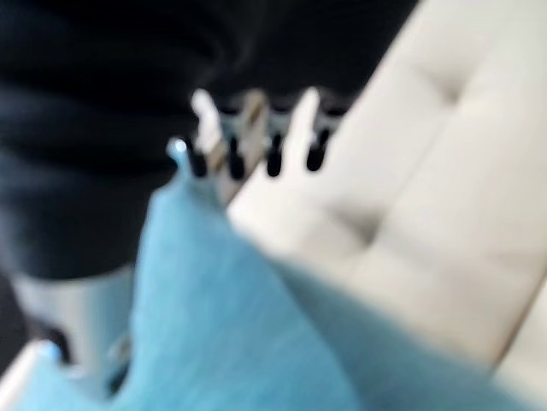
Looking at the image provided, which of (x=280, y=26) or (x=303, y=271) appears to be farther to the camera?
(x=303, y=271)

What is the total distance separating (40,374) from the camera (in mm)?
112

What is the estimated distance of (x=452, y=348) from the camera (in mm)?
284

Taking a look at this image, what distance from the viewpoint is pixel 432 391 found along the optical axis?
0.326 ft

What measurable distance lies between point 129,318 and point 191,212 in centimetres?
4.9

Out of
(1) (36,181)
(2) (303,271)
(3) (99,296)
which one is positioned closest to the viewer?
(1) (36,181)

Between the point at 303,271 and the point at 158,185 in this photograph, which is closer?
the point at 158,185

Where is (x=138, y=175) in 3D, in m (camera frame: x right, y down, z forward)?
(-0.028, -0.010, 0.063)

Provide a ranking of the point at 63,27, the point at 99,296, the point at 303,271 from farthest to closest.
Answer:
the point at 303,271 → the point at 99,296 → the point at 63,27

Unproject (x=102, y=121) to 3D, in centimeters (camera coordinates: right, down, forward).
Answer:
(-3.0, -1.8, 5.1)

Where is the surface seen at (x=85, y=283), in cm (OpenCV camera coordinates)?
(-5.5, 2.0, 8.5)

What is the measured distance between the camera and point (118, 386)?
0.364ft

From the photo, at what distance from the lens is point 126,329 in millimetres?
104

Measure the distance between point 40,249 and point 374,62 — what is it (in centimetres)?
10.8

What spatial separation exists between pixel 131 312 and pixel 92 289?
22 mm

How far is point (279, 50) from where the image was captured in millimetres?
73

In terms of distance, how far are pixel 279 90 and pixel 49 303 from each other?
0.10 metres

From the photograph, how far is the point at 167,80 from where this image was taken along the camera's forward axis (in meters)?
0.05

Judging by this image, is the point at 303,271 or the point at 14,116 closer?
the point at 14,116

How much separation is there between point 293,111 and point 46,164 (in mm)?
86

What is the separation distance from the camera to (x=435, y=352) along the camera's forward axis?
11.1 cm

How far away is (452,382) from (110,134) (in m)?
0.14

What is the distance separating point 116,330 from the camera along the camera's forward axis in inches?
3.98
